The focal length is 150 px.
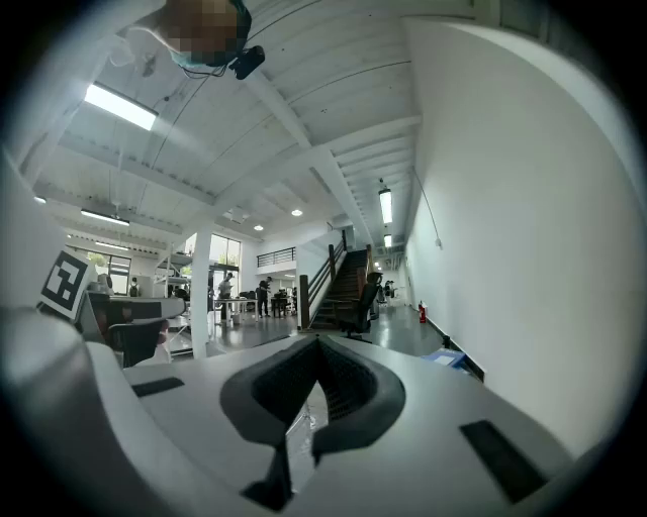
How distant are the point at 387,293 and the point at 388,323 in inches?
77.03

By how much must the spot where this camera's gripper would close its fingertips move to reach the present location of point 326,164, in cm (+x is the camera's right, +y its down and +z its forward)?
(5.5, -128.2, 163.7)

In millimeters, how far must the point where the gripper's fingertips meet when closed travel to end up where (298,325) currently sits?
3456

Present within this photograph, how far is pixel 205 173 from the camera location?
1.72 metres

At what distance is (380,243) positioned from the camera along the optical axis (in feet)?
15.86

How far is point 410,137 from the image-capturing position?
55.44 inches

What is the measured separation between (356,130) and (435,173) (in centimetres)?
92.7

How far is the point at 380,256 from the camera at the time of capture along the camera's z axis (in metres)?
4.85

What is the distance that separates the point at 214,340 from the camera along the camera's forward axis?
2.25 metres

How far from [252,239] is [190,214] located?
142.85 inches

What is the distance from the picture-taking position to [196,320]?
2.01m

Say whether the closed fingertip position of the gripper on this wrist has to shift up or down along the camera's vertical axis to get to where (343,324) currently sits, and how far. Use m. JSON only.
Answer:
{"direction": "down", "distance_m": 0.773}

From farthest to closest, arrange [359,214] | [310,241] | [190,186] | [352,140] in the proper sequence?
[310,241] → [359,214] → [190,186] → [352,140]

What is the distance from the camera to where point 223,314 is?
3851 mm

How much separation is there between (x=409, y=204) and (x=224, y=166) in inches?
135.09

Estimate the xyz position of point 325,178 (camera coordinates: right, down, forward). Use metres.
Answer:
(0.038, -1.146, 1.958)

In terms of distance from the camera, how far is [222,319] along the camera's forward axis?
12.524 ft

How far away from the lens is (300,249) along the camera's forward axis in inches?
142.60

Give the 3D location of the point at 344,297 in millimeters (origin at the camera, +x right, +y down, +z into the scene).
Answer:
(584, 967, 3981)

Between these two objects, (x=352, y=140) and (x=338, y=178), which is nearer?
(x=352, y=140)

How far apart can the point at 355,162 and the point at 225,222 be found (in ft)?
18.82

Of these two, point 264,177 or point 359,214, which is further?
point 359,214

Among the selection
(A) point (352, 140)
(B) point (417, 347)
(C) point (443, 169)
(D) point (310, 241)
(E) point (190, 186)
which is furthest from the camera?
(D) point (310, 241)

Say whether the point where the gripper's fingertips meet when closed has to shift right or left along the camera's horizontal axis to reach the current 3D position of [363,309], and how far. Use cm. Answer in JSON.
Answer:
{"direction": "right", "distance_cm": 52.7}

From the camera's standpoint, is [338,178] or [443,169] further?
[338,178]

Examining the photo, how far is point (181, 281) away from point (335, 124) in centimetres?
332.6

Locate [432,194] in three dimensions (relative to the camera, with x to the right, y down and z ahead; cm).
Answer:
(132.0, -80.4, 152.2)
